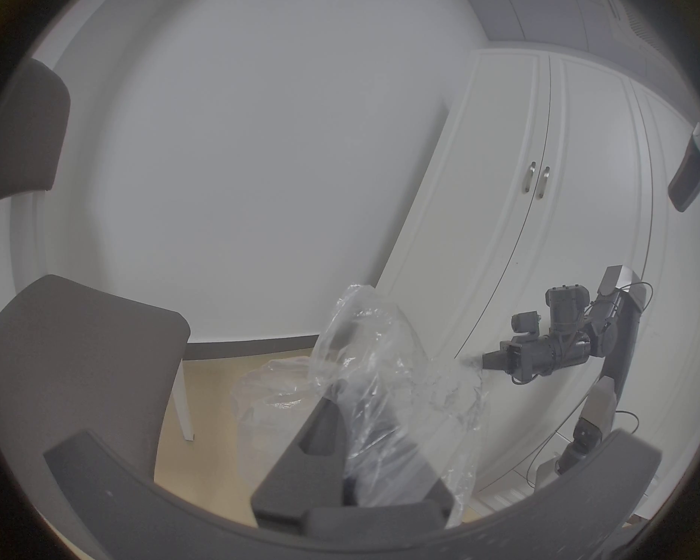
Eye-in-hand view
closer to viewer point (x=190, y=286) vs point (x=413, y=116) ... Point (x=190, y=286)
nearest pick (point (x=300, y=178), point (x=408, y=114)) ... Point (x=300, y=178)
point (x=309, y=272) observed depth ... 81.7 cm
